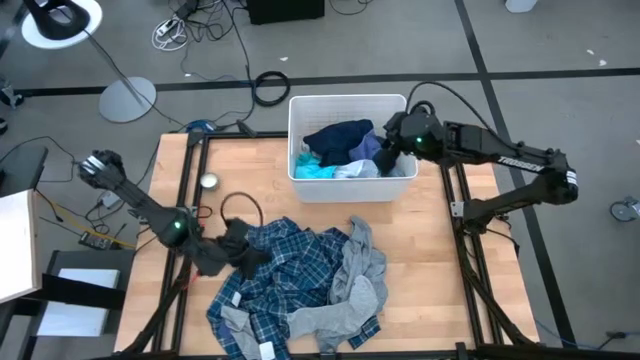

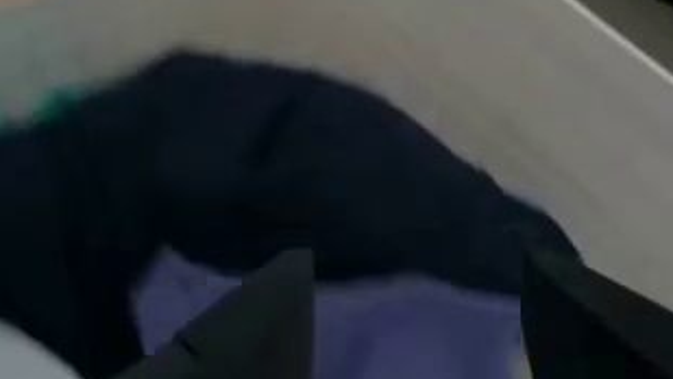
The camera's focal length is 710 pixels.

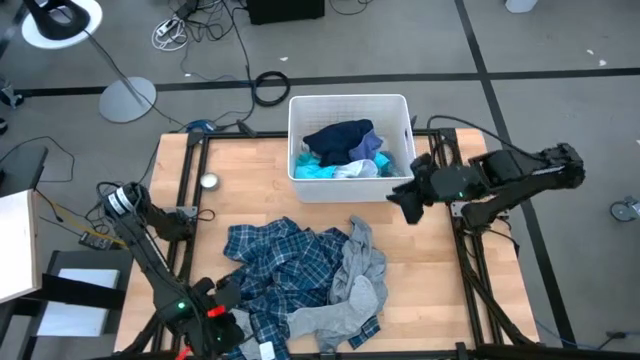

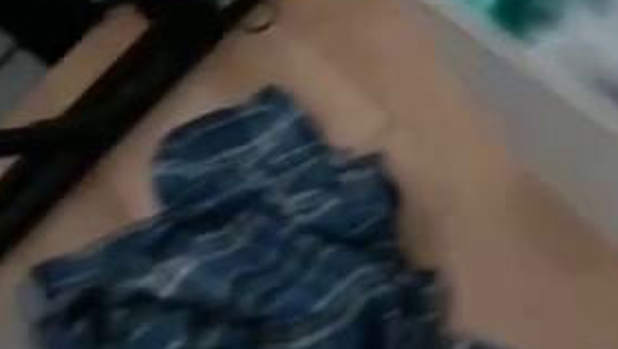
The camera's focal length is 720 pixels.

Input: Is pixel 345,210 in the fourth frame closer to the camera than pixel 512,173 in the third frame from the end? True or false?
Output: False
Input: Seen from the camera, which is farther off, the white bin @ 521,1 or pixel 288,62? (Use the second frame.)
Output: Pixel 288,62
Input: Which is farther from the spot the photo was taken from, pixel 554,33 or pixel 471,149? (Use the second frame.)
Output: Pixel 471,149
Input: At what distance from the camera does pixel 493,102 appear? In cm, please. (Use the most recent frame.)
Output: 36.6 centimetres
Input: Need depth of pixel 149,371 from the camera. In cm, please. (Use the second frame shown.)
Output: 6.8 centimetres
